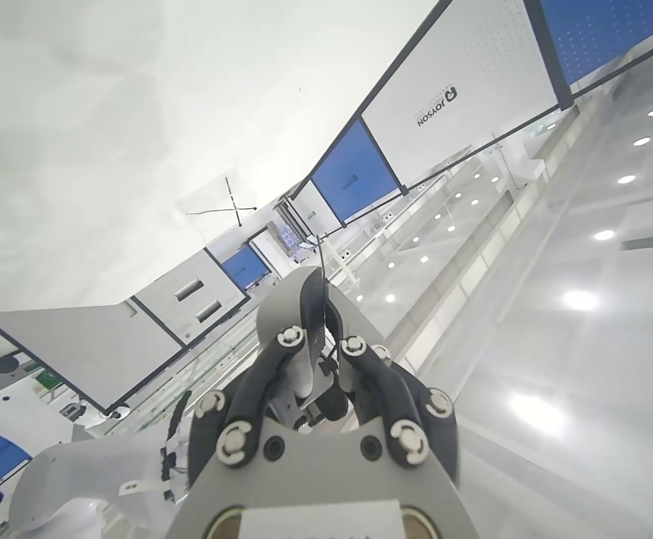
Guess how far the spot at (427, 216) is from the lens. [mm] 5577
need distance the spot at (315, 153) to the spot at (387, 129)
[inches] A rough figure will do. 83
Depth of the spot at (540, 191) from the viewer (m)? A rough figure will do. 4.64
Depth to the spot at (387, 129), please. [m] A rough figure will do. 2.17
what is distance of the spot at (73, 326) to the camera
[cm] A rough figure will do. 86
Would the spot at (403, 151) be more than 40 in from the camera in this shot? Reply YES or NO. YES
